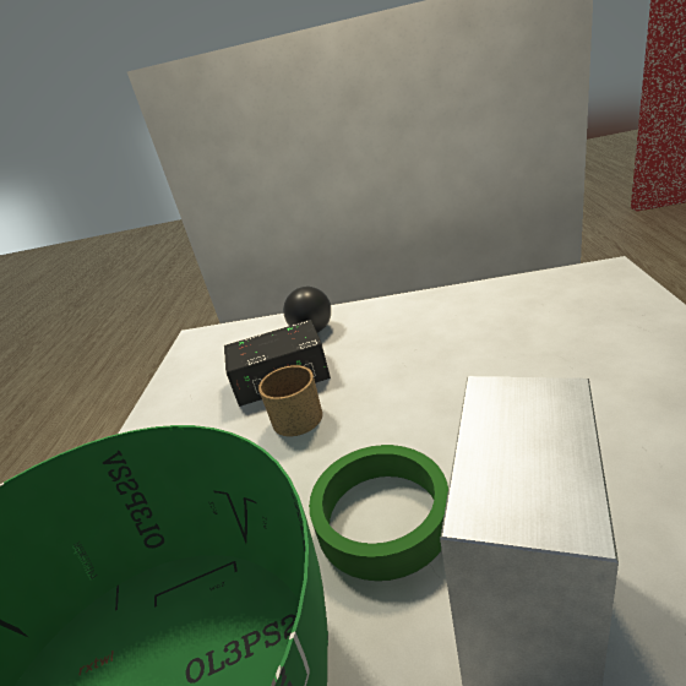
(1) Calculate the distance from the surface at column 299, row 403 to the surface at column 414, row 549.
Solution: 6.5 inches
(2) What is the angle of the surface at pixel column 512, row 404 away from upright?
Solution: 90°
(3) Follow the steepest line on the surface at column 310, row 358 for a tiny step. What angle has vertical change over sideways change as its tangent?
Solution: 90°
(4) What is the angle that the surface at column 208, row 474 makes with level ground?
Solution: 85°
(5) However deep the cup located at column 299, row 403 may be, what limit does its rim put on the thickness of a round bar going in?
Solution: 1.8 inches
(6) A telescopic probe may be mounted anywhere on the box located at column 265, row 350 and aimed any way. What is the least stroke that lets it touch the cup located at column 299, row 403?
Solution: 0.9 inches
